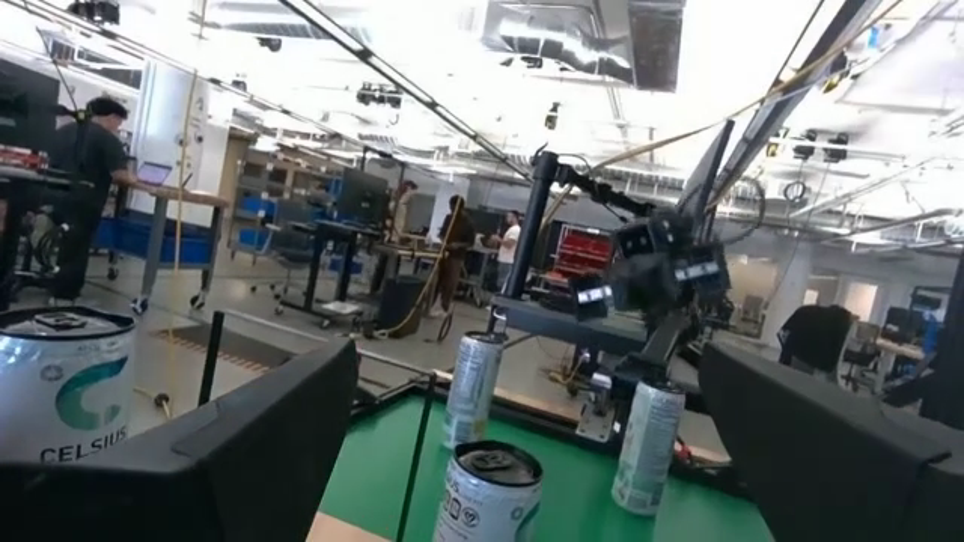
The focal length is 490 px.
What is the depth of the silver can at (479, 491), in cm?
27.4
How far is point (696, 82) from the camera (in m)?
3.892
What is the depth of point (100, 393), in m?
0.228
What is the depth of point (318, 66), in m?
5.174
